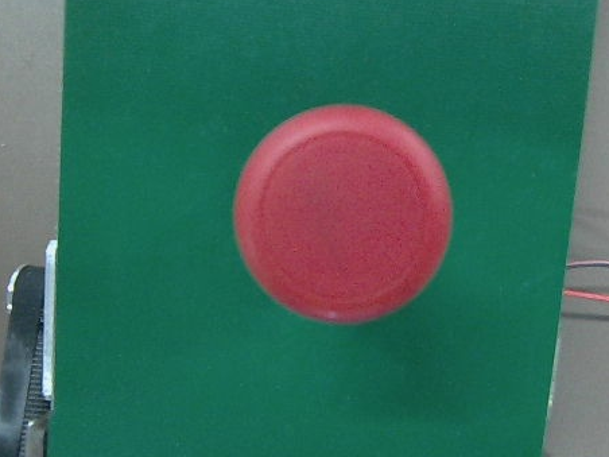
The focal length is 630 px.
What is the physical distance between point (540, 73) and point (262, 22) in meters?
0.079

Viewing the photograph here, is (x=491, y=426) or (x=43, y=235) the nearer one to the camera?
(x=491, y=426)

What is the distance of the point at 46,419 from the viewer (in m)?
0.191

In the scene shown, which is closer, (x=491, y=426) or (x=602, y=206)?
(x=491, y=426)

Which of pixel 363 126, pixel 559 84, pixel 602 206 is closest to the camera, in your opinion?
pixel 363 126

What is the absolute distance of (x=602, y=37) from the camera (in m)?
0.244

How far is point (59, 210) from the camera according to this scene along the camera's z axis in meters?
0.183

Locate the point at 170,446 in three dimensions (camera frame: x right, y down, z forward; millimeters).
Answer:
(-40, 65, 188)

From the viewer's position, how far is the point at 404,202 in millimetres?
147

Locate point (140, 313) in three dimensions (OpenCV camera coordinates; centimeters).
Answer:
(-4.8, 2.5, 18.5)

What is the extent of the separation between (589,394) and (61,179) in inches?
8.60

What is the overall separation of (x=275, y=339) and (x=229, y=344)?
0.014 metres

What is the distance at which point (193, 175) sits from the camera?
18.1 centimetres

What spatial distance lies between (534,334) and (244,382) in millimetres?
86

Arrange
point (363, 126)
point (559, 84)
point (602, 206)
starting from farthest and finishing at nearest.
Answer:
point (602, 206) → point (559, 84) → point (363, 126)

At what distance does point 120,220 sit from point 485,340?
0.111 meters

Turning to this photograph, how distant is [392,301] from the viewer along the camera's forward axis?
0.496 feet

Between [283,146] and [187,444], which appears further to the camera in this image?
[187,444]

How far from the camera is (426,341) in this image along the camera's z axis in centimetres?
18.2

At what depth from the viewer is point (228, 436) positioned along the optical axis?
7.37 inches

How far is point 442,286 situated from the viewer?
18.0 centimetres

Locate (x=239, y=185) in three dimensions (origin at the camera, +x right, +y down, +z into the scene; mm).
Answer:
(-18, -12, 175)

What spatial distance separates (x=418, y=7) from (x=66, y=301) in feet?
0.428
